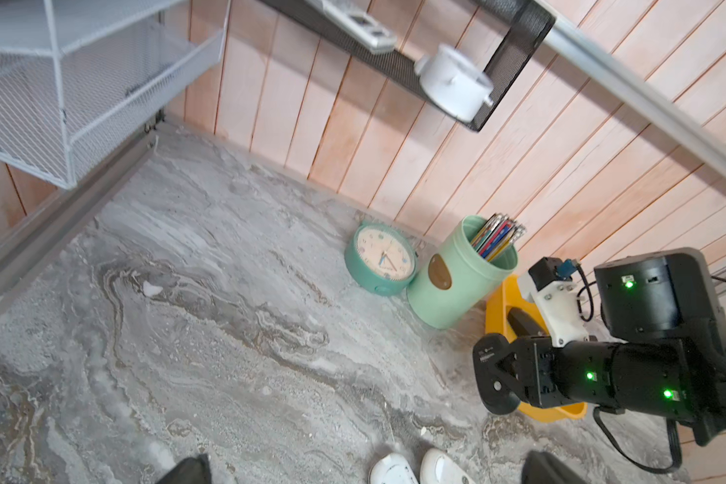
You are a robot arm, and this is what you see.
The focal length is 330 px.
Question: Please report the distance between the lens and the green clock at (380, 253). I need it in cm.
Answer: about 55.0 centimetres

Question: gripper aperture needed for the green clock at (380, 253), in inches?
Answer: about 4.6 inches

